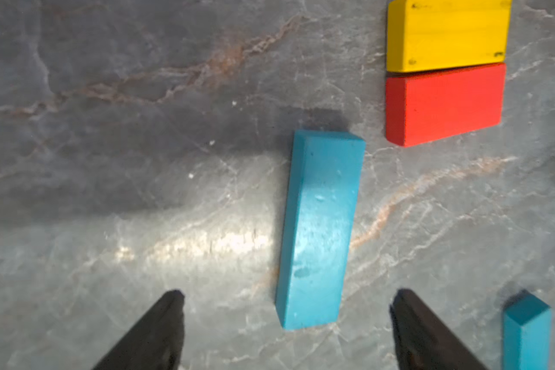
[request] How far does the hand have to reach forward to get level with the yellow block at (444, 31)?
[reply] The fingertips would come level with the yellow block at (444, 31) after a forward move of 7.2 cm.
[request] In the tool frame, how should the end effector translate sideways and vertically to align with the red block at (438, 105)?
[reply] To center the red block at (438, 105) on the tool axis, the gripper moves 7.3 cm to the right and 4.1 cm up.
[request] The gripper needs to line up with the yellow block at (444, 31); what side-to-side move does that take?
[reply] The sideways correction needed to align the end effector with the yellow block at (444, 31) is 7.1 cm to the right.
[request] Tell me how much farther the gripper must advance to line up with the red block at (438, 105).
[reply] Ignoring sideways offset, the red block at (438, 105) is ahead of the fingertips along the approach axis by 6.6 cm.
